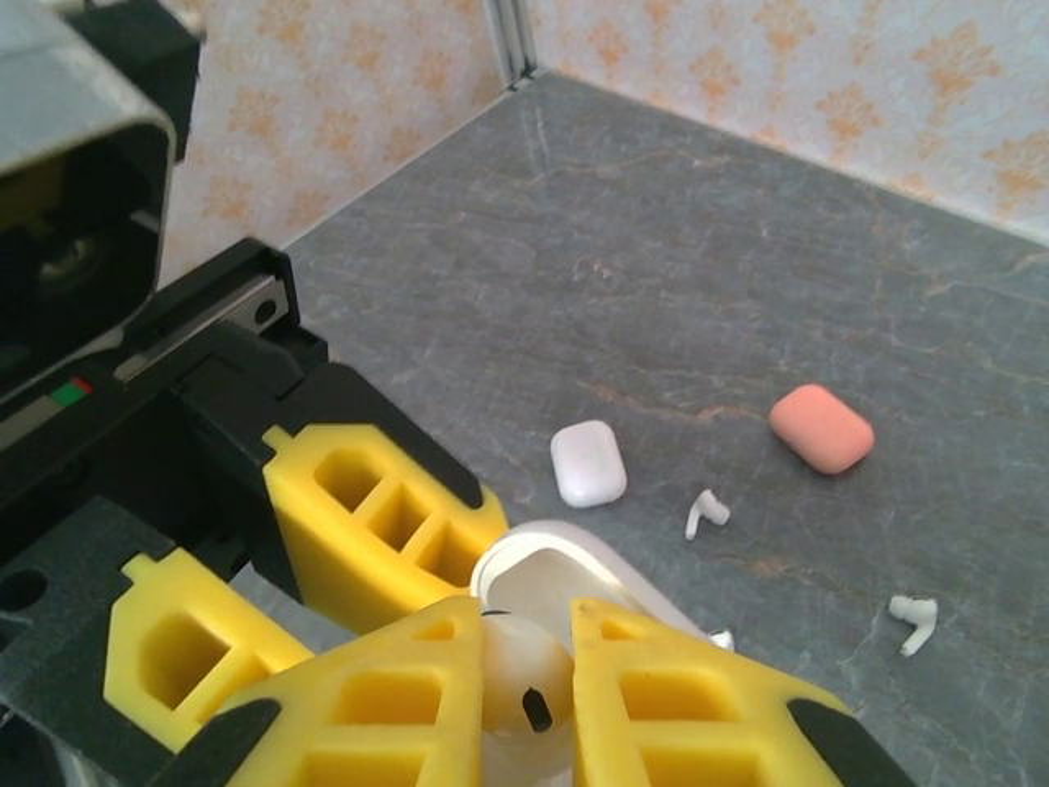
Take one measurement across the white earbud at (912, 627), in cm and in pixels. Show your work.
Actual size ≈ 2.8 cm
Edges: (912, 599), (912, 655)
Apparent size = 655 - 599 = 56 px
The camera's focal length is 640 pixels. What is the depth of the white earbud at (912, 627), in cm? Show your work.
Depth = focal length · actual size / apparent size = 640 · 2.8 / 56 = 32.0 cm
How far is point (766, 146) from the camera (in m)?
0.61
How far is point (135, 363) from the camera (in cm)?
10.9
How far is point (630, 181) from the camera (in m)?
0.62
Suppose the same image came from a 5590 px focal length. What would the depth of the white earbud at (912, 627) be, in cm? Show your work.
Depth = focal length · actual size / apparent size = 5590 · 2.8 / 56 = 279.5 cm
